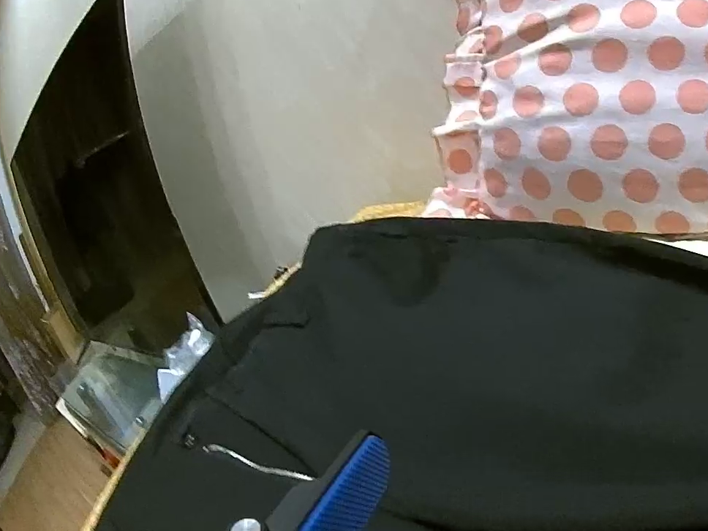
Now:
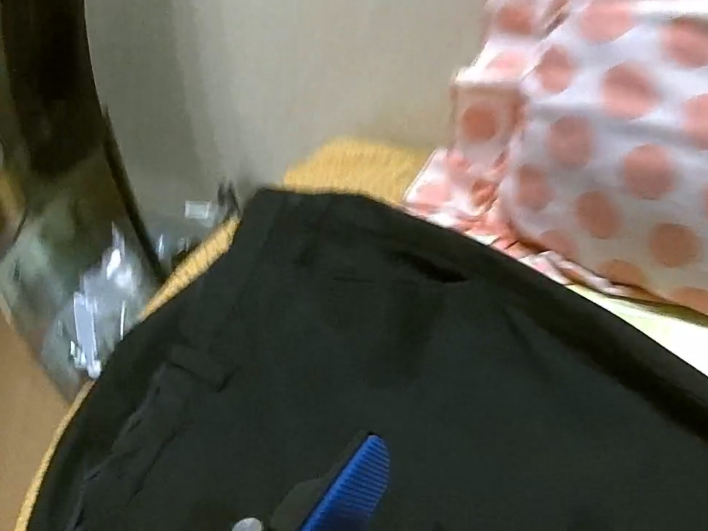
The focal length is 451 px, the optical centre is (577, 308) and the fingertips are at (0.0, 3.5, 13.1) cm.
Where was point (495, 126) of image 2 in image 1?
[471, 158]
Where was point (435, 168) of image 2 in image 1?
[436, 199]
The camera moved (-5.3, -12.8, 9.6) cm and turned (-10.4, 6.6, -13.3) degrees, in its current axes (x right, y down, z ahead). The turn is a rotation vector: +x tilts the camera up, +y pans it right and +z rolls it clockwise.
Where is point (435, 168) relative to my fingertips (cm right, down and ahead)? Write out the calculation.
Match in image 1: (436, 199)
Lens distortion: small
With the camera's turn undone = (436, 199) rotated by (10.4, -6.6, 13.3) degrees = (407, 61)
Shift in y = 61 - 168 = -107 px
Pixels from centre = 61 - 308 = -247 px
Depth = (focal length × move down - pixels from centre × move ahead) / shift = (451 × (-12.8) - (-247) × 9.6) / (-107) = (-5772.8 - (-2371.2)) / (-107) = -3401.6 / (-107) = 31.8 cm
Right of the camera ≈ -10.7 cm
Down from the camera ≈ -10.6 cm
From the fingertips = (right, down, depth) - fingertips = (-10.7, -10.6, 31.8) - (0.0, 3.5, 13.1) = (-10.7, -14.1, 18.7) cm
Would the fingertips close on that exact spot? no
